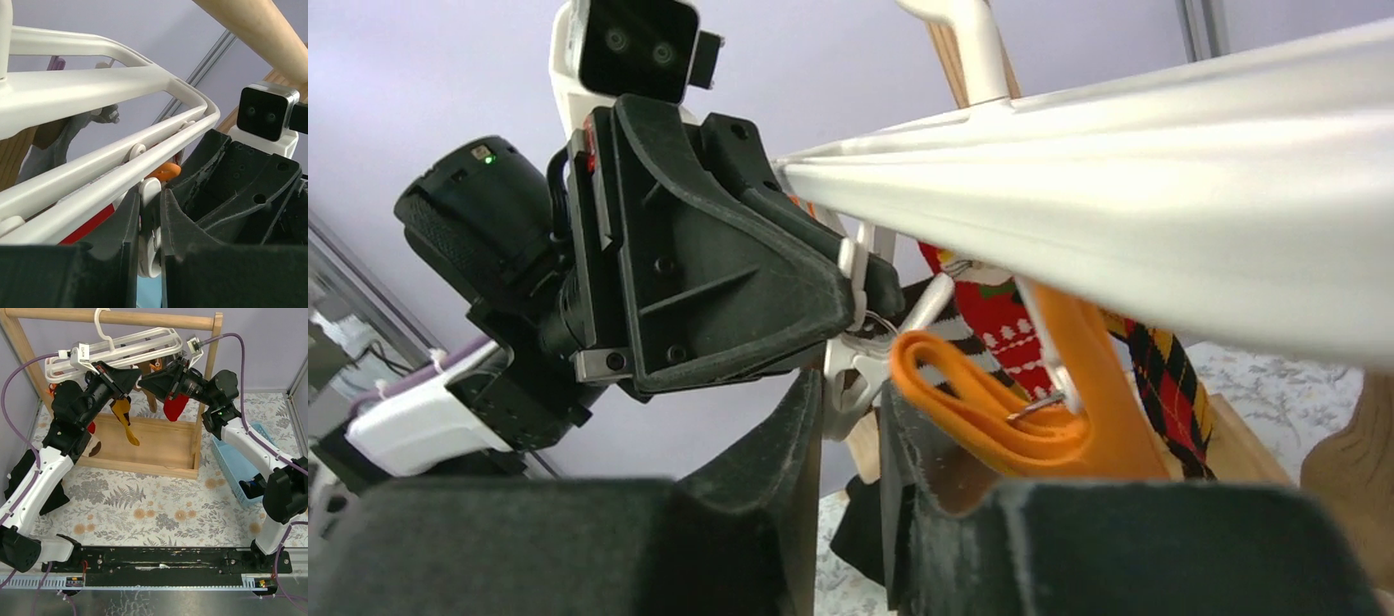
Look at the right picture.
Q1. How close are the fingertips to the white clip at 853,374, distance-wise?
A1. approximately 6mm

